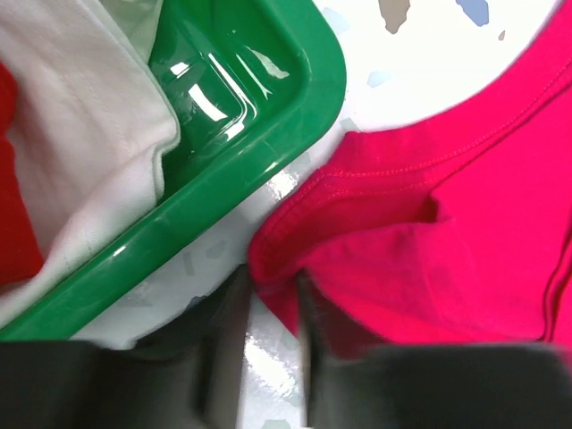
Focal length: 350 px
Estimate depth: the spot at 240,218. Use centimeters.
Close to 14.9 centimeters.
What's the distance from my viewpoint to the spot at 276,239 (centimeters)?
Close to 14.8 centimeters.
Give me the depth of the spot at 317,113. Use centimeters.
It's 8.5 centimeters away.
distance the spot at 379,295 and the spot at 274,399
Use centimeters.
7.0 centimeters or so.
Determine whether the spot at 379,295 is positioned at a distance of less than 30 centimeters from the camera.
yep
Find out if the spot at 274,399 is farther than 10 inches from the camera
nope
